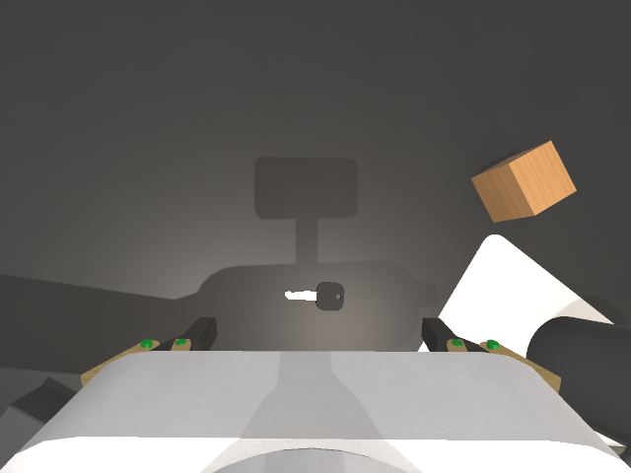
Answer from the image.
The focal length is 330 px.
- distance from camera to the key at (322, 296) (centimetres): 23.5
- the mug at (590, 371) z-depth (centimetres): 21.4
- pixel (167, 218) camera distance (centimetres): 22.4
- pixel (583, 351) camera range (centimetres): 22.4
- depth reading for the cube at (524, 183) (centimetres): 22.9
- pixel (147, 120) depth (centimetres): 22.7
